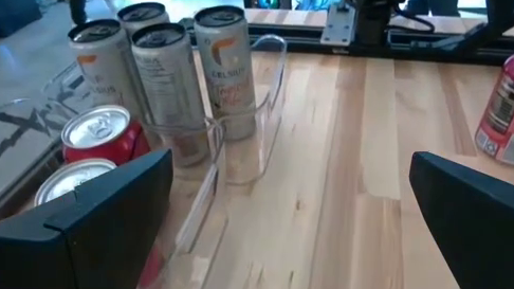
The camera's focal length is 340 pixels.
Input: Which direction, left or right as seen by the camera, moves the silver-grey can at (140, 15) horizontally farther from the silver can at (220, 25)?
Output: left
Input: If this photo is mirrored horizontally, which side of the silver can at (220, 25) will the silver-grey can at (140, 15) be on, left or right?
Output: right
